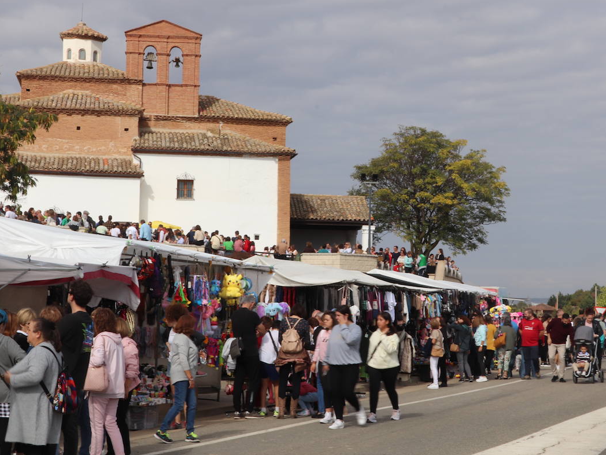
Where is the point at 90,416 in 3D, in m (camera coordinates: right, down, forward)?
(-2.28, 2.03, 9.41)

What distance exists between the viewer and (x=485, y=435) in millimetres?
12140

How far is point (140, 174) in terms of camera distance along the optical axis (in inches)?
1820

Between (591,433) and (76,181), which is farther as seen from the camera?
(76,181)

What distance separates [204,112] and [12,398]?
44.9 metres

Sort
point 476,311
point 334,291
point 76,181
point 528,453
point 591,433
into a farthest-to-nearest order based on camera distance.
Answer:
point 76,181 → point 476,311 → point 334,291 → point 591,433 → point 528,453

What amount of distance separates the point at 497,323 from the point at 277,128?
24069 millimetres

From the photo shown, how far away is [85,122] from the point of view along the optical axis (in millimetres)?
48058

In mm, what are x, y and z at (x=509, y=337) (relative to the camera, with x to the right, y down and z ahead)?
(5620, 2995, 24191)

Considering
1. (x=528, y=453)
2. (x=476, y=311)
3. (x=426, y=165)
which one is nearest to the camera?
(x=528, y=453)

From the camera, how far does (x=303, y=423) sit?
14061mm

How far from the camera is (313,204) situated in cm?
5219

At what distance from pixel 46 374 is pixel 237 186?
40.9m

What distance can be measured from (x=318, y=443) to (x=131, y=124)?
3921 cm

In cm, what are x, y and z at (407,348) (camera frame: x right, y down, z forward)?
(246, 283, 2081)

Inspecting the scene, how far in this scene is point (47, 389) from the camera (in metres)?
7.76

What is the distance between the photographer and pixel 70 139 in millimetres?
47857

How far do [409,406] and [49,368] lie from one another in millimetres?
9985

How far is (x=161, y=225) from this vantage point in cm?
3774

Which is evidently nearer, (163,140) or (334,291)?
(334,291)

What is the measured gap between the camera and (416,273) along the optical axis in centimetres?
4052

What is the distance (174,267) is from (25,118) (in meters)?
15.2

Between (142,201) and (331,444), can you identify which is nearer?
(331,444)
